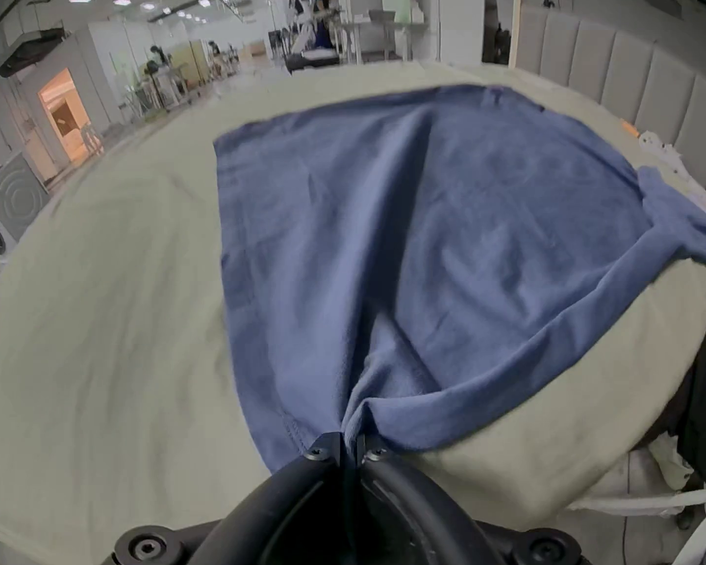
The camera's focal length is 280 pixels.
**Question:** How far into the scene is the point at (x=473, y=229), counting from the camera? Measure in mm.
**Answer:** 195 millimetres

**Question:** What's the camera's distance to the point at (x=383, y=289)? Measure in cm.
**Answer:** 16.3 centimetres

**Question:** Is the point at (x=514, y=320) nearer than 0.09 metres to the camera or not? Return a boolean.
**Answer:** false

